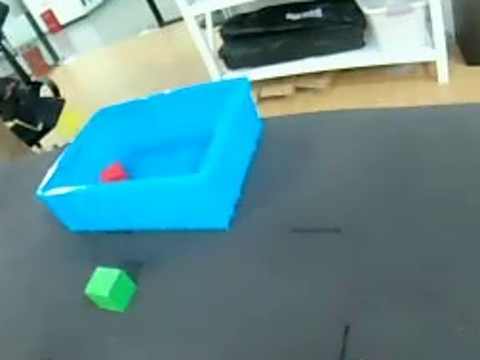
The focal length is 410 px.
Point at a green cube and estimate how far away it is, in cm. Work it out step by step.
Location: (109, 288)
Endpoints: (84, 289), (136, 289)
Span in pixels = 136 - 84 = 52 px
True span ~ 4.9 cm
Distance from the camera = focal length * true span / span in pixels = 410 * 4.9 / 52 = 38.6 cm
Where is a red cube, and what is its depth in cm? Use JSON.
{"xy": [115, 170], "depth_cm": 47.1}
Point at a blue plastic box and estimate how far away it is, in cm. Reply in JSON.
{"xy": [183, 183], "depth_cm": 34.2}
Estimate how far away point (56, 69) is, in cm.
398.0
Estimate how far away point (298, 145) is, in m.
0.43
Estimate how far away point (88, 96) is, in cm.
286.3
